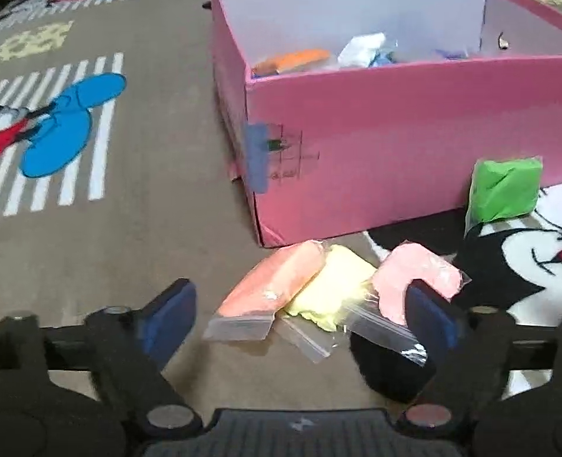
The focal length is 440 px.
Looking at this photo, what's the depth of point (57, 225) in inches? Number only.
11.0
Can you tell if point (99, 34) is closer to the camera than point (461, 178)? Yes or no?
no
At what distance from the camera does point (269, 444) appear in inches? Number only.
2.3
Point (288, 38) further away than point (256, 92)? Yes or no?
yes
